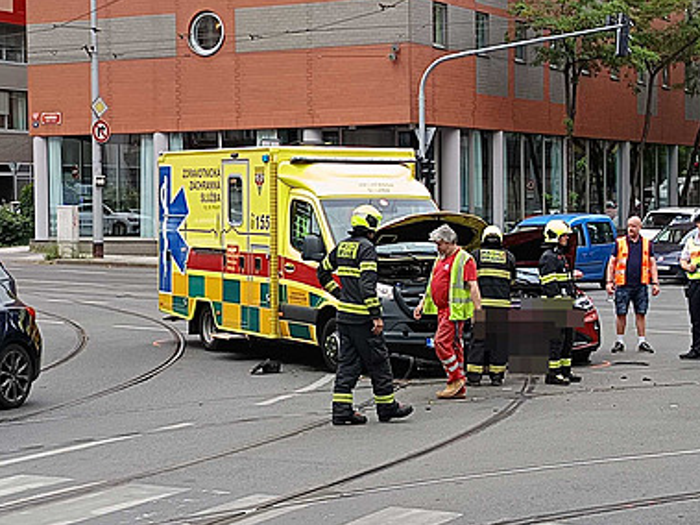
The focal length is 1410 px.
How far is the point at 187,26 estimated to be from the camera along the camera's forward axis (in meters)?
46.3

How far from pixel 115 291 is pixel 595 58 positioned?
2009cm

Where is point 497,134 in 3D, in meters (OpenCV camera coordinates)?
(4.97, -4.32, 47.30)

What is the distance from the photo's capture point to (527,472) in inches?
416

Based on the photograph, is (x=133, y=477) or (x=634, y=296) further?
(x=634, y=296)

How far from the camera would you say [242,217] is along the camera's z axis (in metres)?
18.6

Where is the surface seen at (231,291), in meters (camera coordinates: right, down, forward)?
(-1.59, 0.38, 18.99)

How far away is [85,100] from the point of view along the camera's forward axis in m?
49.2

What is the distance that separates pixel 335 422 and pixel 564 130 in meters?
39.7

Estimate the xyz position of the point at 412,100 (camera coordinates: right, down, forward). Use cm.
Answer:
(189, -486, 4238)

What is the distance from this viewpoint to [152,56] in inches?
1861

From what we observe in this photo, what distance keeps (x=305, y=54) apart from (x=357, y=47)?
1.92 m

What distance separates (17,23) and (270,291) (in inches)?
2355

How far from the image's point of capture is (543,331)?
1620cm

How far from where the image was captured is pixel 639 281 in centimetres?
1922

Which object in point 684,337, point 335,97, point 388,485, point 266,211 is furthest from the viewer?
point 335,97

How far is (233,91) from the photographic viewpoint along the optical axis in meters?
45.7

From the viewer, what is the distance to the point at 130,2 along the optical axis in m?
47.3

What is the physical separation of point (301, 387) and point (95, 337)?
722 cm

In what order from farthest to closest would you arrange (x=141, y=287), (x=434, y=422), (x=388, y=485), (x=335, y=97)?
(x=335, y=97), (x=141, y=287), (x=434, y=422), (x=388, y=485)

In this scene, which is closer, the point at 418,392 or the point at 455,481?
the point at 455,481

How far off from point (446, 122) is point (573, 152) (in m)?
11.5
